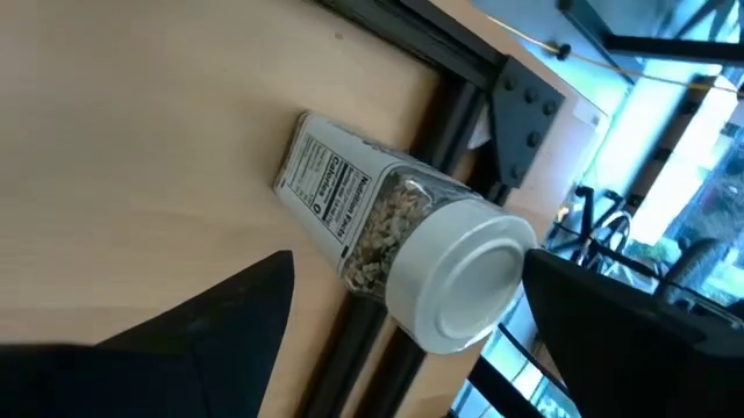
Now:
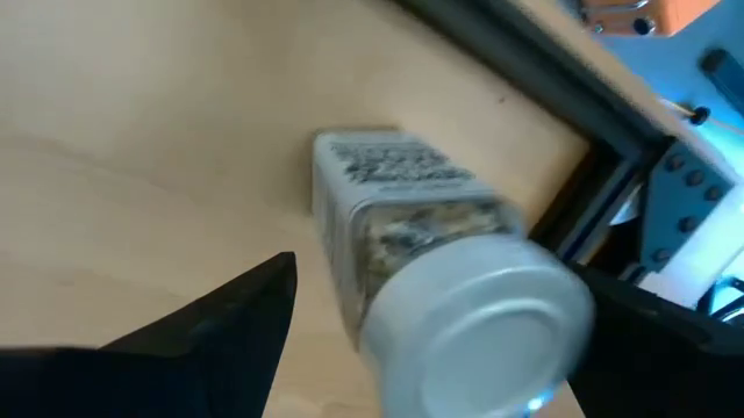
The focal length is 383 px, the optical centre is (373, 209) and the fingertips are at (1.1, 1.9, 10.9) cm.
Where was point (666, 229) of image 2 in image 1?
[517, 146]
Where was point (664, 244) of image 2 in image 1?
[517, 160]
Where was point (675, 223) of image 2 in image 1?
[524, 139]
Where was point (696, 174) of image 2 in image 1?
[532, 90]
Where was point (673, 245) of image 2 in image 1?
[526, 160]
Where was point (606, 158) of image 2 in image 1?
[451, 83]
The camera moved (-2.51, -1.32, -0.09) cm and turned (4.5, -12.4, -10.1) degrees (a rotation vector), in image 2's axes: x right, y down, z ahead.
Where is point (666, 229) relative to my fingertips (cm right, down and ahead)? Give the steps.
In image 1: (517, 146)
Lens distortion: small, but there's too little parallax to triangulate reliably
Estimated depth ≈ 22.2 cm
Right of the camera ≈ 17.3 cm
Down from the camera ≈ 1.1 cm
From the fingertips = (right, down, depth) − fingertips = (17.3, 1.1, 22.2) − (1.1, 1.9, 10.9) = (16.2, -0.8, 11.3) cm
Between the fingers? no
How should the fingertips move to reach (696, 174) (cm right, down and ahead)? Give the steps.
In image 1: (532, 90)
Lens distortion: too large to triangulate
Estimated depth ≈ 21.2 cm
Right of the camera ≈ 18.2 cm
Down from the camera ≈ -2.0 cm
From the fingertips = (right, down, depth) − fingertips = (18.2, -2.0, 21.2) − (1.1, 1.9, 10.9) = (17.1, -3.9, 10.3) cm
Between the fingers? no
